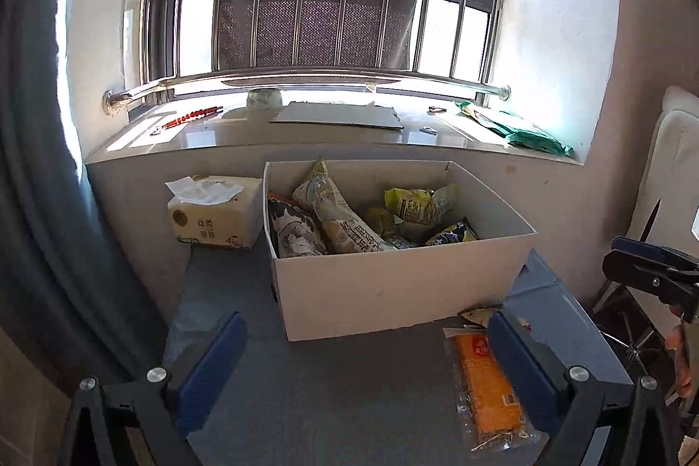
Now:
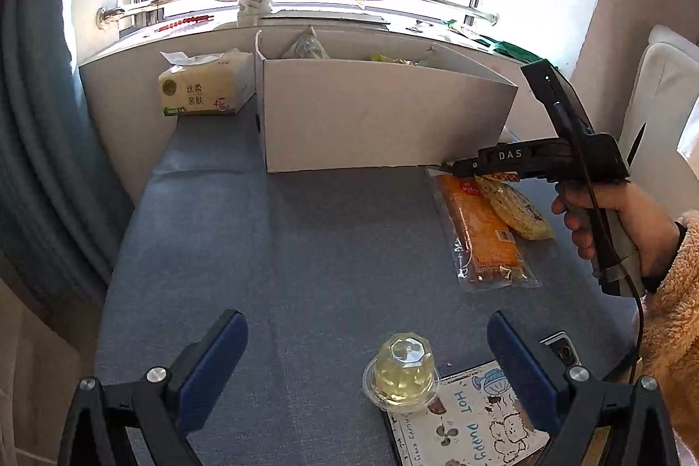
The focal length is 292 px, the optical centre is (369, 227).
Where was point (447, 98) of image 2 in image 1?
[464, 266]
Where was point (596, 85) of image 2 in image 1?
[611, 160]
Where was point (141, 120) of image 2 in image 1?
[155, 228]
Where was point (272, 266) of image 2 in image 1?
[301, 445]
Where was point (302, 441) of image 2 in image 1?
out of view
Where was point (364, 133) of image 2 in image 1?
[380, 308]
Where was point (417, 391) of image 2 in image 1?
out of view
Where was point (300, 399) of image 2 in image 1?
out of view
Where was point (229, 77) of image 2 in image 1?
[239, 216]
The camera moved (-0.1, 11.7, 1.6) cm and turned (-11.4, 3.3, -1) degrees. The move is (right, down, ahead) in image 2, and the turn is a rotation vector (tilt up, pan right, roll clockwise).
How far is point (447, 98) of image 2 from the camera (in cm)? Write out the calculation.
Match in image 1: (464, 266)
Lens distortion: too large to triangulate
Depth by eye ≈ 27.4 cm
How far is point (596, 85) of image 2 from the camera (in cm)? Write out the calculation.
Match in image 1: (611, 160)
Lens distortion: too large to triangulate
Depth by eye ≈ 60.2 cm
